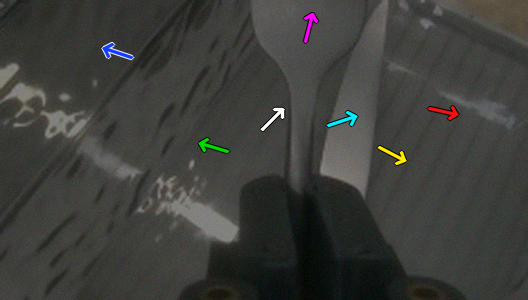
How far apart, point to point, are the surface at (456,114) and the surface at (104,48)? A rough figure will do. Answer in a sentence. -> I'd say 16 cm.
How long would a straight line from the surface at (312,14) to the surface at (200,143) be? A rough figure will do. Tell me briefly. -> Estimated: 13 cm.
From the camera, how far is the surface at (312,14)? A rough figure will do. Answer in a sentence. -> It's about 9 cm away.
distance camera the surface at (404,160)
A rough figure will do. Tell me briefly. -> Estimated at 22 cm.
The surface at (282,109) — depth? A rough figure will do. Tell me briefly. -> Depth: 23 cm.
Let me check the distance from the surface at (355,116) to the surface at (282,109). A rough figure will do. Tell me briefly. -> Roughly 3 cm.
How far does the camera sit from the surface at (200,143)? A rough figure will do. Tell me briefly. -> Close to 22 cm.
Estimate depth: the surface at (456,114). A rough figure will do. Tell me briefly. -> Somewhere near 23 cm.
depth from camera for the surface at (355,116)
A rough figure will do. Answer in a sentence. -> The camera is 23 cm from the surface at (355,116).
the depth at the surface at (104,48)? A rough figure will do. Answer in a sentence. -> It's roughly 20 cm from the lens.
